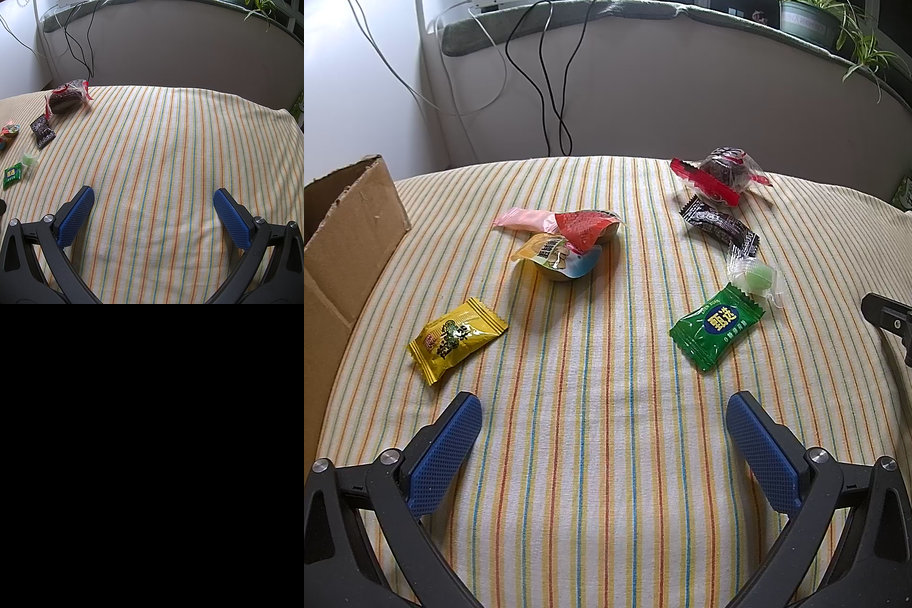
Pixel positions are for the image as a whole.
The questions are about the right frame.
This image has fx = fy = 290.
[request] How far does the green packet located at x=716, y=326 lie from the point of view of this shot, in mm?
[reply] 123 mm
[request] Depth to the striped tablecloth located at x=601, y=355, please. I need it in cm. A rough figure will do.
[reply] 12 cm
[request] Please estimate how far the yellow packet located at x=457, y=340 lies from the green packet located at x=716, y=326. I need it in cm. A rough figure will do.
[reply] 11 cm
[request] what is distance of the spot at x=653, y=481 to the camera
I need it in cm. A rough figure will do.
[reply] 9 cm
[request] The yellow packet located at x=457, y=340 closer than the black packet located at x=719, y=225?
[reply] yep
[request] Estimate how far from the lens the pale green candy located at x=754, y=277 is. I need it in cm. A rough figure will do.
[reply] 13 cm
